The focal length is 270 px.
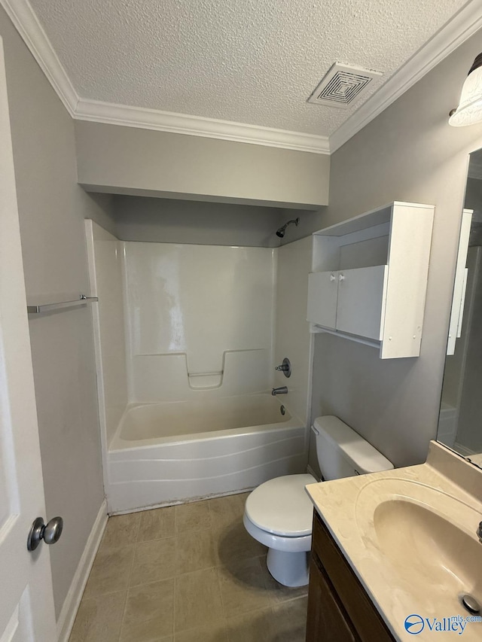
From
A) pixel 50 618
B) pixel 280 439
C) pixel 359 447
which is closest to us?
pixel 50 618

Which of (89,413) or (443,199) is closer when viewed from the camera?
(443,199)

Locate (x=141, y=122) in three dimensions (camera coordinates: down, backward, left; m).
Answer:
(-1.07, -1.47, 0.53)

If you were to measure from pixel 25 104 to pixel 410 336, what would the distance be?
1.72 meters

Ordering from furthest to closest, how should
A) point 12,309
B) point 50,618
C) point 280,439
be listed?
point 280,439 > point 50,618 > point 12,309

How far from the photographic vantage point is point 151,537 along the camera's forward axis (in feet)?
5.63

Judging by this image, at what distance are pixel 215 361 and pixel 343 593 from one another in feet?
7.00

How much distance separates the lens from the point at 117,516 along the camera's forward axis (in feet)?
6.12

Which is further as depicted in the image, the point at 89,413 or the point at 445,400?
the point at 89,413

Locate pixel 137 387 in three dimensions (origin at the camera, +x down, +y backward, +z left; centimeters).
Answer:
(64, -262, 99)

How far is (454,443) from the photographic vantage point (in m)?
1.02

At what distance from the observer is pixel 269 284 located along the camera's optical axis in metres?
2.81

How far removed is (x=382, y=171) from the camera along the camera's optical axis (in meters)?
1.34

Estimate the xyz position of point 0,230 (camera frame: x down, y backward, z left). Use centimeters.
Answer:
(-18, -55, 48)

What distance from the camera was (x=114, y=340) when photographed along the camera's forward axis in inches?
84.5

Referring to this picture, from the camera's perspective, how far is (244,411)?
9.11ft

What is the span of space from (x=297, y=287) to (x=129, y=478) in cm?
187

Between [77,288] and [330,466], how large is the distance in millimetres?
1720

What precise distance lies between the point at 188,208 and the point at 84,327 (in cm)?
149

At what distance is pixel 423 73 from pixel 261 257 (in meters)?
1.77

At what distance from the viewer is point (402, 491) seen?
0.96 m

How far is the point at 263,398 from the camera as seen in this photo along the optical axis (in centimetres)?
283

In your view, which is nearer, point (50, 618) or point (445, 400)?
point (50, 618)
